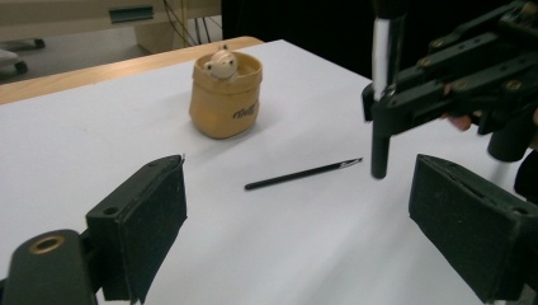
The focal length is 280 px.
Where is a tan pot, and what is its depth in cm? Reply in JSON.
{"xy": [225, 102], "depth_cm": 29.6}
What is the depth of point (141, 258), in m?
0.068
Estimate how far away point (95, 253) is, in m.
0.060
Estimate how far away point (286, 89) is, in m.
0.445
